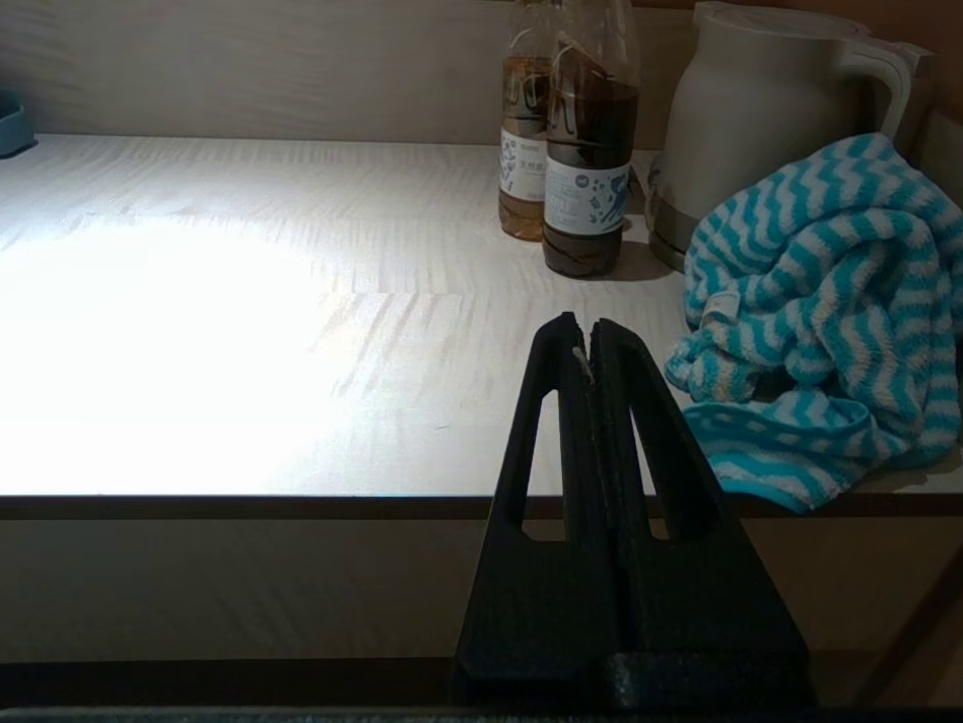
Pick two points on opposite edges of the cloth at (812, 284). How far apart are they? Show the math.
Physical size: about 19.2 cm
Edge pixels: (763, 181), (899, 467)
Apparent size = sqrt((899 - 763)^2 + (467 - 181)^2) = 317 px
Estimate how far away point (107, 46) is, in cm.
67.8
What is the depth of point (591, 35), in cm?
42.9
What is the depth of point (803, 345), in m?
0.37
